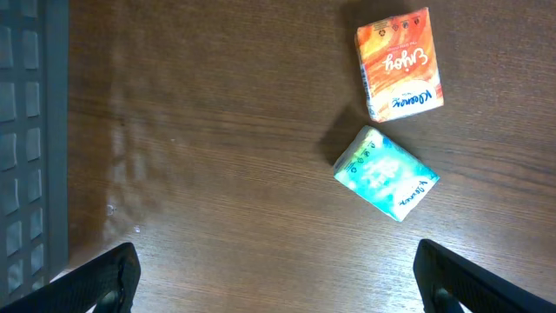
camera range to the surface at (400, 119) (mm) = 252
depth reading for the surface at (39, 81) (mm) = 220
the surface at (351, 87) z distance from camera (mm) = 249
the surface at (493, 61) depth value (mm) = 235
